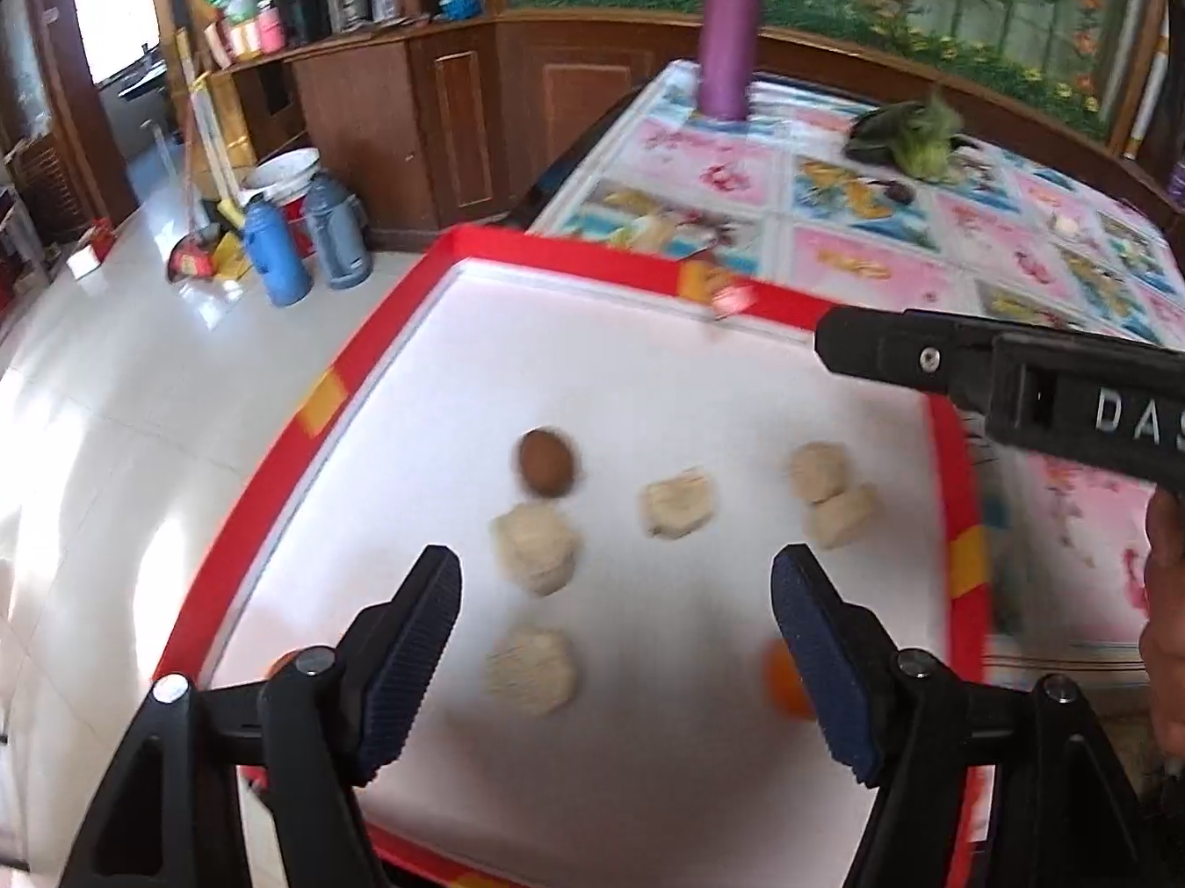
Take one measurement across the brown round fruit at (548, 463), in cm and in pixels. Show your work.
Physical span ≈ 2.0 cm
Edge pixels: (517, 463), (575, 463)
Span in the image = 575 - 517 = 58 px
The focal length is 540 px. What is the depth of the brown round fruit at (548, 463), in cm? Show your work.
Depth = focal length × physical span / span in the image = 540 × 2.0 / 58 = 18.6 cm
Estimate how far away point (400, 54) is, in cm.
106.9
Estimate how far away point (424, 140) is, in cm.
129.0
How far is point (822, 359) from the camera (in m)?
0.14
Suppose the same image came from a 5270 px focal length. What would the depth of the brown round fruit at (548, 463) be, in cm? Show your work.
Depth = focal length × physical span / span in the image = 5270 × 2.0 / 58 = 181.7 cm
